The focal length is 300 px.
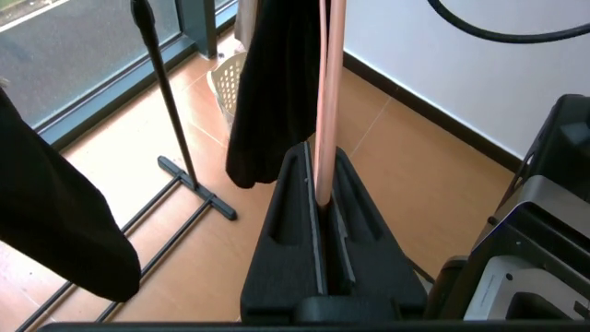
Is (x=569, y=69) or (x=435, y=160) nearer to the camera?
(x=569, y=69)

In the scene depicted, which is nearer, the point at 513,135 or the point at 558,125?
the point at 558,125

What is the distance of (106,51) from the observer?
126.5 cm

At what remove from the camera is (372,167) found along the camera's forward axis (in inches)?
53.20

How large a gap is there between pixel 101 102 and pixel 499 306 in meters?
1.492

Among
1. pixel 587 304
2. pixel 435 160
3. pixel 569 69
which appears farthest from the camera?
pixel 435 160

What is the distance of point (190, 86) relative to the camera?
1.441 m

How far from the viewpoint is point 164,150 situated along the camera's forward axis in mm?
1269

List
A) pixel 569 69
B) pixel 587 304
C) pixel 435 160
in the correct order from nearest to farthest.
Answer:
pixel 587 304 → pixel 569 69 → pixel 435 160

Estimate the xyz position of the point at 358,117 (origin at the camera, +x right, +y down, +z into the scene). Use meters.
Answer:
(0.321, -0.247, 1.468)

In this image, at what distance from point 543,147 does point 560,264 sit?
0.540ft

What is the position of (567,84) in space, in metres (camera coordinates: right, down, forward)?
(1.000, -0.305, 1.075)

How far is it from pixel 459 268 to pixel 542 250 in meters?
0.104

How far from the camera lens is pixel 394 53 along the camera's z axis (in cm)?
140.7

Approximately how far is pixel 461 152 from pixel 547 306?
4.227 ft

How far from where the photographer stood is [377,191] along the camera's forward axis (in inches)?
51.19

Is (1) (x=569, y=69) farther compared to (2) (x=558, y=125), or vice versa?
(1) (x=569, y=69)

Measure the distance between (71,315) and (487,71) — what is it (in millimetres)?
1768

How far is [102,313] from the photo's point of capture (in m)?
0.970

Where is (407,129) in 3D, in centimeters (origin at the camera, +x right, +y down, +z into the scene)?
(57.1, -19.0, 147.7)

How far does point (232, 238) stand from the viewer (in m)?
1.136

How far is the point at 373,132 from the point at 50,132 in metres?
1.390

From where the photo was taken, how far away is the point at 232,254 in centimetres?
110.9
